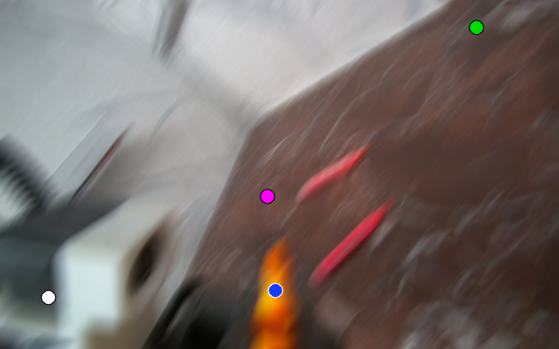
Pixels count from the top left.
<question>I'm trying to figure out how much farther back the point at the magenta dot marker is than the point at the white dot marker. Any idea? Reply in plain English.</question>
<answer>Just about 40.5 cm.</answer>
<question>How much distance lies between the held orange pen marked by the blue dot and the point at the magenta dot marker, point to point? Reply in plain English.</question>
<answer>roughly 39.4 cm</answer>
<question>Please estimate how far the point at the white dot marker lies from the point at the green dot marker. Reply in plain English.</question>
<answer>It comes to 46.4 cm.</answer>
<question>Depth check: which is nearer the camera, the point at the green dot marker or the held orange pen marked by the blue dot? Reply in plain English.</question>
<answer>The closer one is the held orange pen marked by the blue dot.</answer>
